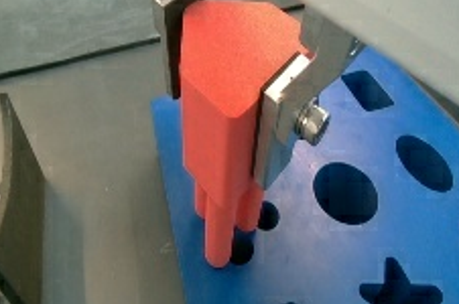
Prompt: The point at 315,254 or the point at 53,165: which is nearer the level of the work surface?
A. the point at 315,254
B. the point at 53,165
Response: B

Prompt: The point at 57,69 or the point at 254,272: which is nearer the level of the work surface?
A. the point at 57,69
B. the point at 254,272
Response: A

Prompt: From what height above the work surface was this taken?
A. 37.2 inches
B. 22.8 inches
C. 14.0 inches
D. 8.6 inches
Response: D

